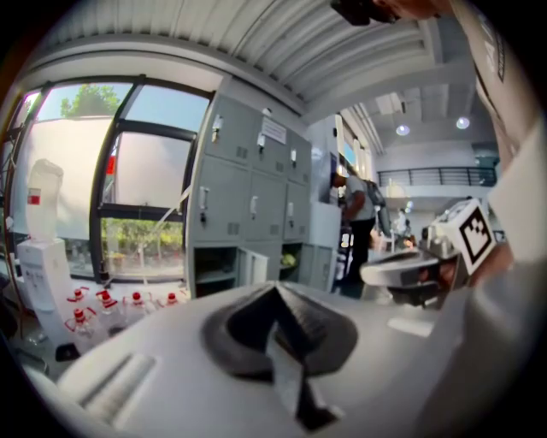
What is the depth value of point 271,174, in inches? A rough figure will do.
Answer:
about 32 inches
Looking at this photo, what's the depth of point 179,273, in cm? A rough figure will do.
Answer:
about 114 centimetres
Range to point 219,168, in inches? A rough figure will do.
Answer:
about 24 inches
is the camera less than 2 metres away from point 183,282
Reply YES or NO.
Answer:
YES
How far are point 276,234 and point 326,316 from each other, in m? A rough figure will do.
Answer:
about 0.83 metres
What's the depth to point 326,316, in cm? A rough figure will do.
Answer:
about 5 centimetres
